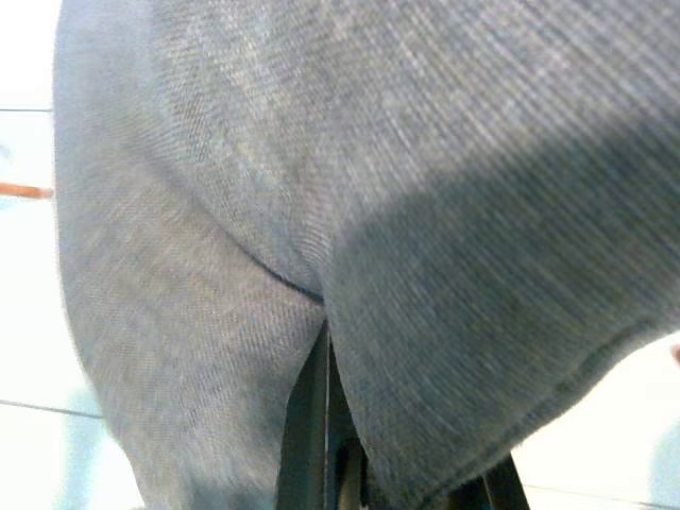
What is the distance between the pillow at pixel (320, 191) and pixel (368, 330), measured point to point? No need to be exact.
approx 22 millimeters
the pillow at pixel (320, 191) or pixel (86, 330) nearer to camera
The pillow at pixel (320, 191) is nearer the lens.
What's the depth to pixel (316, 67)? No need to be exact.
It's roughly 64 millimeters from the lens.
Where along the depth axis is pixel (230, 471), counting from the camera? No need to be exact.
Approximately 104 millimeters.
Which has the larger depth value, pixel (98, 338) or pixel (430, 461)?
Farther: pixel (98, 338)
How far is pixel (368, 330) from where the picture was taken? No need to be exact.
Around 65 millimeters.
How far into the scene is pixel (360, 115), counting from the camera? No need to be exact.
It's about 60 millimeters away.
